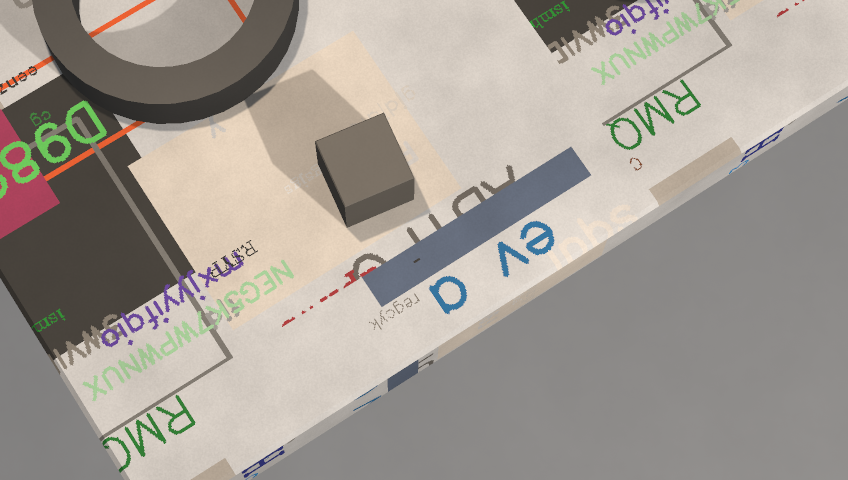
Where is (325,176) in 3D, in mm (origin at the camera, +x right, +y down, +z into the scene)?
(-40, -26, 805)

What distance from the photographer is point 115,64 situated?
80.1 cm

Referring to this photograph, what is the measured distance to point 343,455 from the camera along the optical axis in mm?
1668

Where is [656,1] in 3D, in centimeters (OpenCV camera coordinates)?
(9.7, -10.0, 83.6)

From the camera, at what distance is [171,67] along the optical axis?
0.800 metres

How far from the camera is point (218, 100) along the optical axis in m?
0.807

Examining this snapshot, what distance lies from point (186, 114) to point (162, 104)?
16mm

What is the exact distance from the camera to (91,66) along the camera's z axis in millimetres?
800

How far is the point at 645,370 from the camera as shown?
1.690 meters

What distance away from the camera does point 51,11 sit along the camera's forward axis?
2.646ft

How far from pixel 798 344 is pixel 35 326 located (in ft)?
3.347

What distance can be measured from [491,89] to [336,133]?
0.247ft

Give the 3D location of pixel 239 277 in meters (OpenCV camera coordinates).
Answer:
(-0.074, 0.015, 0.802)

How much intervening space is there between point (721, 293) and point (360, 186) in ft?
3.187

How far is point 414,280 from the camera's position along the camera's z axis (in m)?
0.802

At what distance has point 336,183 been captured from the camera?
78.2 cm

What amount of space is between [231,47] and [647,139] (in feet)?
0.570

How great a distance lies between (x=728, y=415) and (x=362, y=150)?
0.955 meters
